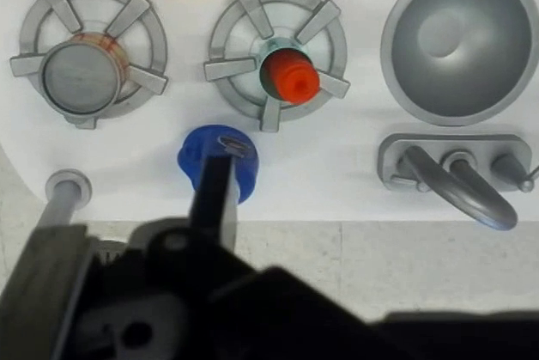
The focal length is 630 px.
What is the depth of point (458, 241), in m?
1.218
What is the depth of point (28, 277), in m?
0.103
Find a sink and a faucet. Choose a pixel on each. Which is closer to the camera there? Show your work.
Sink: pixel (463, 45), depth ≈ 64.2 cm
Faucet: pixel (471, 196), depth ≈ 54.4 cm
Depths: 54.4 < 64.2
Closer to the camera: faucet
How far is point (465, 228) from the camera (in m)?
1.210
